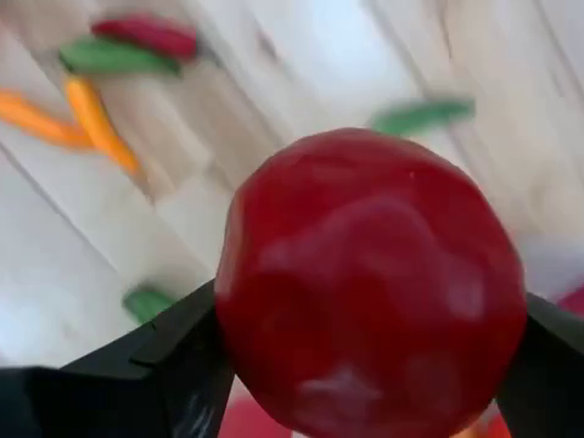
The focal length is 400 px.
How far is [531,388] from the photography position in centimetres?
7.5

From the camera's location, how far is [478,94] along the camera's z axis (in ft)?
0.67

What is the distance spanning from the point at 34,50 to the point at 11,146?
5.2 centimetres

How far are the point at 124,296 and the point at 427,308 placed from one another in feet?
0.70

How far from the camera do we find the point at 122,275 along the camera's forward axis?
0.23m

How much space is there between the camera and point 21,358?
25.0 cm

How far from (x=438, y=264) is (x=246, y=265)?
0.03 metres

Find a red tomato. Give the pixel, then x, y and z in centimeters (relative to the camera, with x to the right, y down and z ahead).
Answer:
(368, 280), at (1.3, 1.0, 6.4)

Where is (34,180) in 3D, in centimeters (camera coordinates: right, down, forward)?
(-14.0, -2.1, 22.3)

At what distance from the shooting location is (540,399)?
0.07 m

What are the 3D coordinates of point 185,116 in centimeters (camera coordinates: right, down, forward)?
(-5.6, -5.4, 21.3)

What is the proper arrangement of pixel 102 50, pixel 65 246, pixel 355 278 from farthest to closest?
1. pixel 65 246
2. pixel 102 50
3. pixel 355 278

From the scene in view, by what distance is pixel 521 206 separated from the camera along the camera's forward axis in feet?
0.71

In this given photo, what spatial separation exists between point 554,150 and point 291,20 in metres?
0.16

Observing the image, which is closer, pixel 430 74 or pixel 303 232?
pixel 303 232

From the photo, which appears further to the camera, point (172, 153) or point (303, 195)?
point (172, 153)

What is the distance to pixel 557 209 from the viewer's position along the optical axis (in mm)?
216

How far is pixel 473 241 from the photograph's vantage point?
6.5 centimetres
